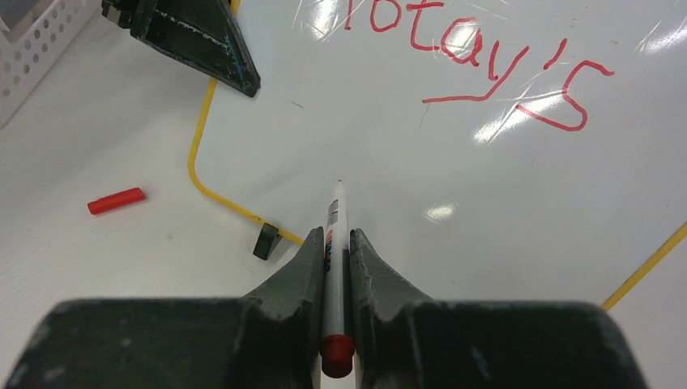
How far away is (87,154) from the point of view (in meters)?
0.318

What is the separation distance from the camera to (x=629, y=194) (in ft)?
0.734

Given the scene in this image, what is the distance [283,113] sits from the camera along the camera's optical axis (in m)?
0.272

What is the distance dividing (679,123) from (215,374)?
279 mm

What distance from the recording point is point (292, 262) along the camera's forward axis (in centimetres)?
10.3

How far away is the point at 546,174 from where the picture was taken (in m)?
0.233

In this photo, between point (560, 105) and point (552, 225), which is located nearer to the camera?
point (560, 105)

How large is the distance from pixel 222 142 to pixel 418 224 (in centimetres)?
17.5

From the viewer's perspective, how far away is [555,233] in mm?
247

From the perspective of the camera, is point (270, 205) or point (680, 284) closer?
point (270, 205)

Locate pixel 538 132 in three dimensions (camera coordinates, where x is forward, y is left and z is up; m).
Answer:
(0.225, -0.127, 0.041)

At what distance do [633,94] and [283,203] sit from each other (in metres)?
0.253

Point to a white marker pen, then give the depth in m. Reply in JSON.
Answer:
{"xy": [335, 212], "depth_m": 0.176}

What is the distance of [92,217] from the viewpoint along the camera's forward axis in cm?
29.4

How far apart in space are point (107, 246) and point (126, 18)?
178 mm

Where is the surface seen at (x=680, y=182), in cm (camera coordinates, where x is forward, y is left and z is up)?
(21.4, -20.9, 0.8)

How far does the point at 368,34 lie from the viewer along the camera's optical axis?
0.764ft

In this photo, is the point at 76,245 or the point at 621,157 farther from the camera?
the point at 76,245
